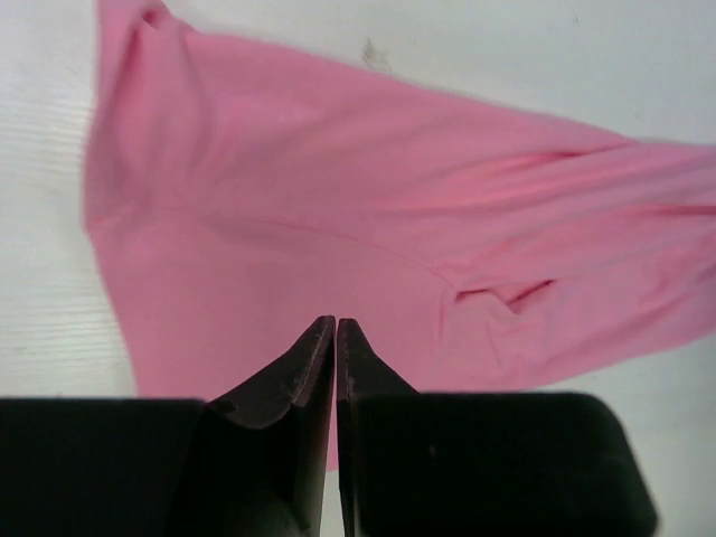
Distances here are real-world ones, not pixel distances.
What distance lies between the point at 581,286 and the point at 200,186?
27.8cm

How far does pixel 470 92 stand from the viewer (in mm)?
268

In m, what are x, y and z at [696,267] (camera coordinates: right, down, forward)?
(0.285, -0.007, 0.359)

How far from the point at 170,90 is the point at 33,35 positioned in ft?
0.201

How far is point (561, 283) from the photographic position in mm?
324

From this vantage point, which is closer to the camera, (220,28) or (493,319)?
(220,28)

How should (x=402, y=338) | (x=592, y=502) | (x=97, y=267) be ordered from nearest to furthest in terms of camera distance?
(x=592, y=502), (x=97, y=267), (x=402, y=338)

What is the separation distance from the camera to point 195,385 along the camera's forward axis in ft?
0.860

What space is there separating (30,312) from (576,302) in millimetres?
356

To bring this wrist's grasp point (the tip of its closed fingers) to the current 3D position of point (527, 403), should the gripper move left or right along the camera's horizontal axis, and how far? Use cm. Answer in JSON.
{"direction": "right", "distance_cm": 1.9}

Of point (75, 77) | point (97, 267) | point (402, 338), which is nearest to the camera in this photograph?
point (75, 77)

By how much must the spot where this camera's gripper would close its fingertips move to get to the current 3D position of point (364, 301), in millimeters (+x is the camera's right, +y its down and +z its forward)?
(12, 0, 132)

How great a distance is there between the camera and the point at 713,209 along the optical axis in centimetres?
34.9

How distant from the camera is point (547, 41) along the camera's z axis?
27.4 cm

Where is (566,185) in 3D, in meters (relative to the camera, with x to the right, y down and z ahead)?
(0.149, -0.063, 0.304)

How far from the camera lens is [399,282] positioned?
0.286m

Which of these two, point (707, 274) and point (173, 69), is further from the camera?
point (707, 274)

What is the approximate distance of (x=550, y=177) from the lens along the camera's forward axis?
11.77 inches

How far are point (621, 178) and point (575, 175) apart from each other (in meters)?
0.042

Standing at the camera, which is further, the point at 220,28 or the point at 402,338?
the point at 402,338

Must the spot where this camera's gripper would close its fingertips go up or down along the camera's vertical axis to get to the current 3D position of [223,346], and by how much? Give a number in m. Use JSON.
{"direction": "down", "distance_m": 0.025}

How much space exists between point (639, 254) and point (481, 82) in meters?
0.191

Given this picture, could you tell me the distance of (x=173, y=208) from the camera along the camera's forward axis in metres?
0.236

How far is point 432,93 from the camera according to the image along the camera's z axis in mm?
261

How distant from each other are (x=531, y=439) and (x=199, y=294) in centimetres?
24.1

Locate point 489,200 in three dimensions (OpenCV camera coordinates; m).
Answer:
(0.090, -0.050, 0.290)

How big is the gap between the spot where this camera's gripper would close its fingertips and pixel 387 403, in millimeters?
116
